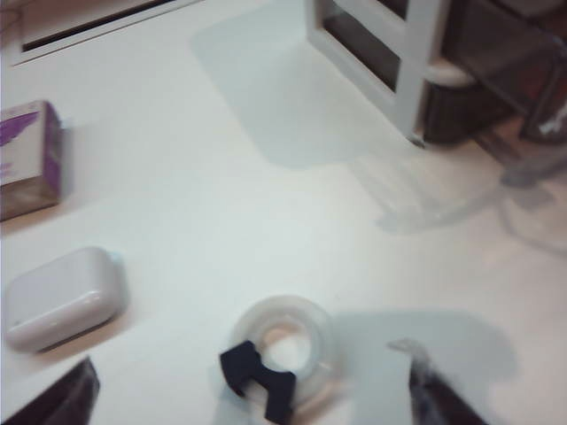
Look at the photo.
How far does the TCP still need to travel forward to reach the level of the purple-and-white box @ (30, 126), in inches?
7.5

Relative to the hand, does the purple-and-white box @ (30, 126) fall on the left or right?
left

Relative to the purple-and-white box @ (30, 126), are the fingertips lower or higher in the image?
lower

